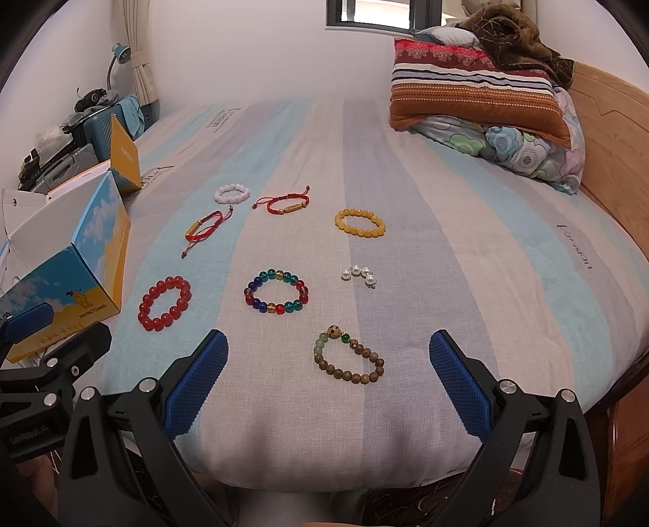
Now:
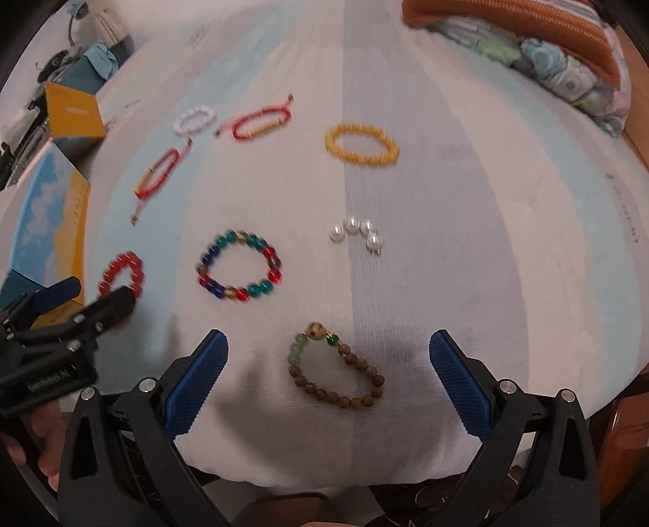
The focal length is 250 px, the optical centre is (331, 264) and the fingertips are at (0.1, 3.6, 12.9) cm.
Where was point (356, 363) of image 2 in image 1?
[363, 353]
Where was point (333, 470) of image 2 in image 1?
[347, 442]
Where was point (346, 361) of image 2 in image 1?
[356, 352]
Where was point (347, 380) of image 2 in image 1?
[357, 364]
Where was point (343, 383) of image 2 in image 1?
[354, 366]
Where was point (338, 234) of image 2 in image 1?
[346, 275]
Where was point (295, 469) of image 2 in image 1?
[315, 443]
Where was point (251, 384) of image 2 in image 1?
[284, 368]
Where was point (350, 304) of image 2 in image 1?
[356, 316]
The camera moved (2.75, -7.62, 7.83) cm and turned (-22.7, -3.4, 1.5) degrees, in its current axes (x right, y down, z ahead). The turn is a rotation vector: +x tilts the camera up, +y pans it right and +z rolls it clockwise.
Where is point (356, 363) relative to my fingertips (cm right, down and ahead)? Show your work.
Match in image 1: (363, 353)
Lens distortion: small
Without the rotation = (363, 353) rotated by (22.7, 3.4, -1.5) degrees = (377, 250)
Parallax in y = 250 - 363 = -113 px
Pixels from centre = 250 - 264 = -14 px
Depth = (focal length * move down - pixels from centre * move ahead) / parallax = (250 * (-7.62) - (-14) * 7.83) / (-113) = (-1905 - (-109.62)) / (-113) = -1795.38 / (-113) = 15.9 cm
Right of the camera ≈ 1.7 cm
Down from the camera ≈ 6.7 cm
Offset = (right, down, depth) - fingertips = (1.7, 6.7, 15.9) - (0.1, 3.6, 12.9) = (1.6, 3.1, 3.0) cm
Between the fingers? no
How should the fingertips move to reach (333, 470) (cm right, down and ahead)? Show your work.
Match in image 1: (347, 442)
Lens distortion: too large to triangulate
Depth ≈ 13.1 cm
Right of the camera ≈ 0.1 cm
Down from the camera ≈ 14.4 cm
Offset = (right, down, depth) - fingertips = (0.1, 14.4, 13.1) - (0.1, 3.6, 12.9) = (0.0, 10.8, 0.2) cm
Between the fingers? no
